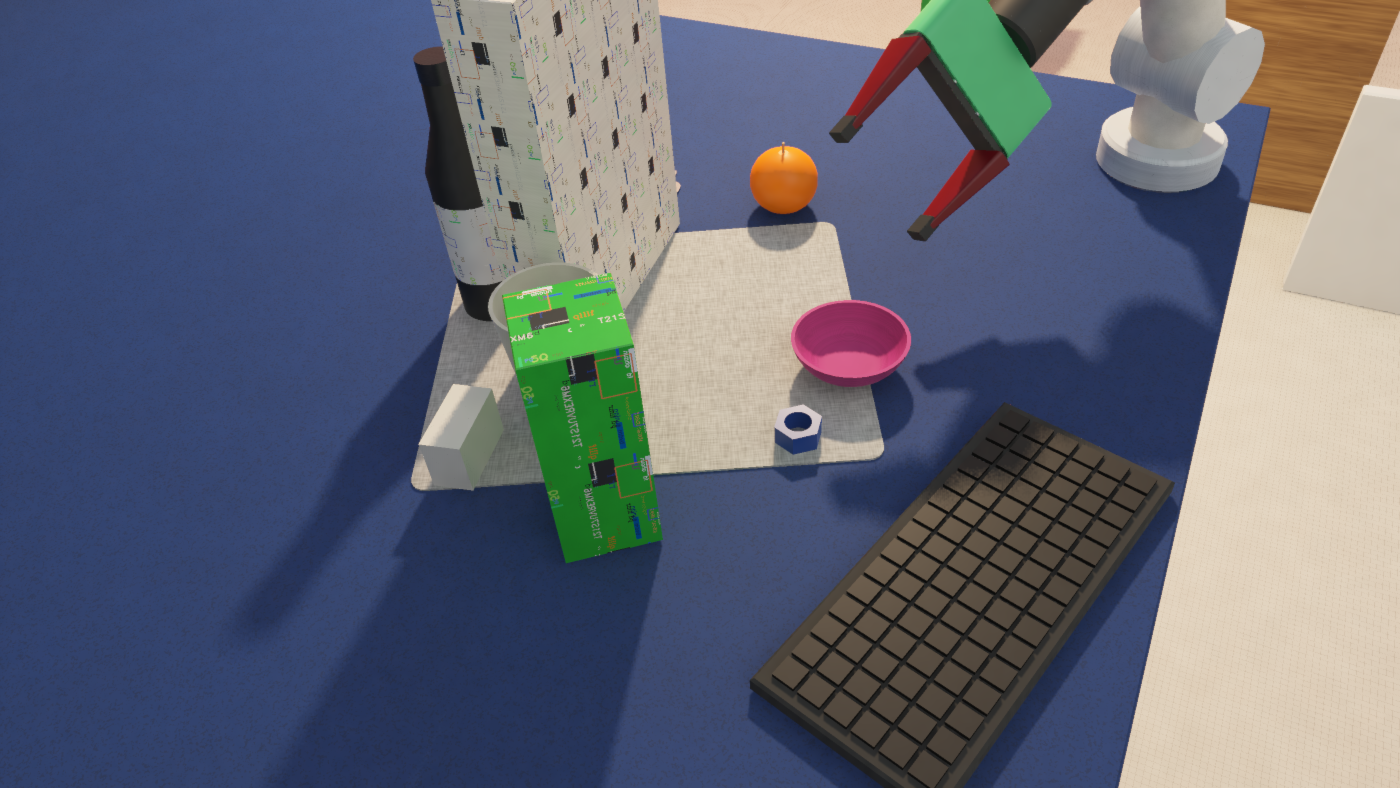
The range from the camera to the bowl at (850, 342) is 83 cm.
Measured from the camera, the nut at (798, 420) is 77 cm away.
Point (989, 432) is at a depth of 74 cm.
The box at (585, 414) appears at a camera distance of 60 cm.
